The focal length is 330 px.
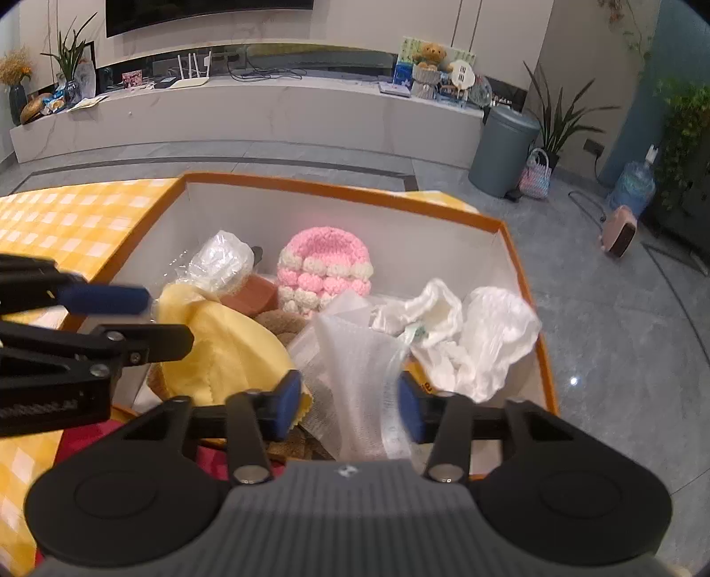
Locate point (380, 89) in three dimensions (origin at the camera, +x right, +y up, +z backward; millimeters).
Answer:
(135, 996, -1348)

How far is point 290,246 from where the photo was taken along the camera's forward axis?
11.13 inches

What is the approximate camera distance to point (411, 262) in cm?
29.8

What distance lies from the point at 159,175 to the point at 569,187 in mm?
2277

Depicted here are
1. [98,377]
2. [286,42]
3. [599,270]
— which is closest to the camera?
[98,377]

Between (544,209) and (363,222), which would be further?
(544,209)

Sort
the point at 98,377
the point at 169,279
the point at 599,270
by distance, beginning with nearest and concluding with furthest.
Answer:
the point at 98,377 → the point at 169,279 → the point at 599,270

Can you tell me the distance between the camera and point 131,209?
396mm

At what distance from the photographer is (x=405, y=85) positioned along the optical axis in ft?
4.67

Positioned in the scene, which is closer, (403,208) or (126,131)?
(403,208)

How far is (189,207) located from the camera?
10.82 inches

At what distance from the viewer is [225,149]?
1.43 m

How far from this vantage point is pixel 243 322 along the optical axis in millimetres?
197

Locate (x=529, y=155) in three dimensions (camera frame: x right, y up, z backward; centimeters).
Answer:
(84.9, 69.2, -132.5)

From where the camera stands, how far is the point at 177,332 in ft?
0.52

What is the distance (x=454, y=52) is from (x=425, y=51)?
0.16 meters

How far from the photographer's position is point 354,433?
12.8cm

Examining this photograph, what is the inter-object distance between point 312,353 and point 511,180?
1499mm

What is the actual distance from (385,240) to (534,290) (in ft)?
3.07

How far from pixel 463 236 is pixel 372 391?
19.3cm

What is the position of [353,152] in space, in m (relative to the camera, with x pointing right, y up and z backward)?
(0.005, 0.714, -1.501)

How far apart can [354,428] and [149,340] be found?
4.18 inches

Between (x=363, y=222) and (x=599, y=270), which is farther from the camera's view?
(x=599, y=270)
